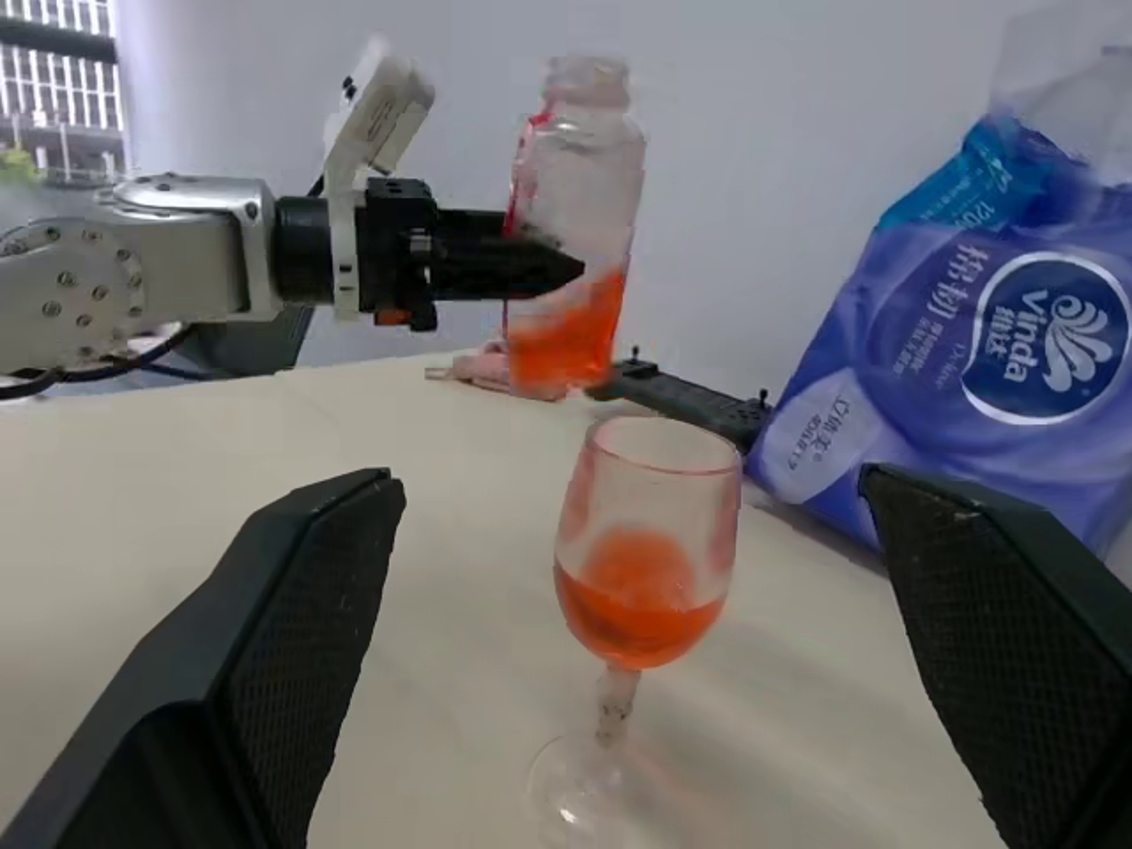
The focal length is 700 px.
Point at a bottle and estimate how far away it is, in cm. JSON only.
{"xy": [579, 160], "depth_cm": 31.4}
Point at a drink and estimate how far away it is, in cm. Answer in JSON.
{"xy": [630, 609], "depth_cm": 25.3}
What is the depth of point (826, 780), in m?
0.331
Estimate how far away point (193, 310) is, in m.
0.294
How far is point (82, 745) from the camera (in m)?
0.054
